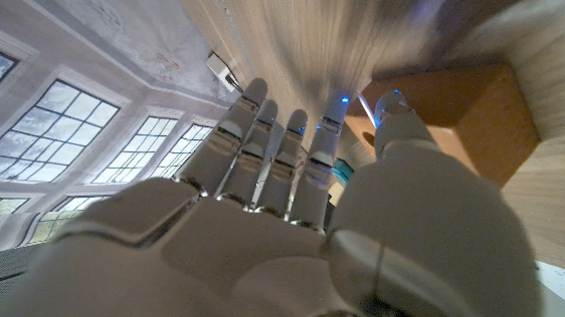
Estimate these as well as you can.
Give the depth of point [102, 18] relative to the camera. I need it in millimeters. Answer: 458mm
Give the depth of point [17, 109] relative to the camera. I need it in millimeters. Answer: 440mm
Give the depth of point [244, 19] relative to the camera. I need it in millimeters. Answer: 318mm
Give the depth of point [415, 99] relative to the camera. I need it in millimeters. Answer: 129mm
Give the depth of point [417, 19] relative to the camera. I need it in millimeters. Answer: 122mm
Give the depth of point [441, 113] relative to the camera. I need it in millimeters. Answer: 107mm
